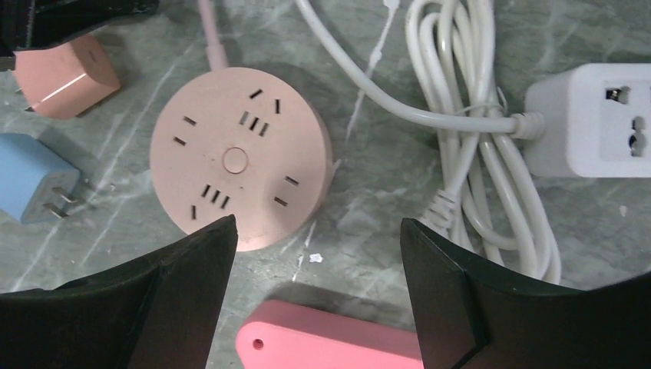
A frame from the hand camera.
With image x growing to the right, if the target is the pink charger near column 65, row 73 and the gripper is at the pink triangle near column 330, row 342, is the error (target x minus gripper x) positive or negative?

negative

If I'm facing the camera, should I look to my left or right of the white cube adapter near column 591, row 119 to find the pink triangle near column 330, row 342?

right

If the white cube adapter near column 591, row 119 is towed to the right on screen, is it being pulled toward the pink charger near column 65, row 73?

no

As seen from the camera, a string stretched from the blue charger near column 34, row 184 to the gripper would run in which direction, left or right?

right

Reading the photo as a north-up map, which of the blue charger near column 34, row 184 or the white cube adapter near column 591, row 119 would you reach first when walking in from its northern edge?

the white cube adapter

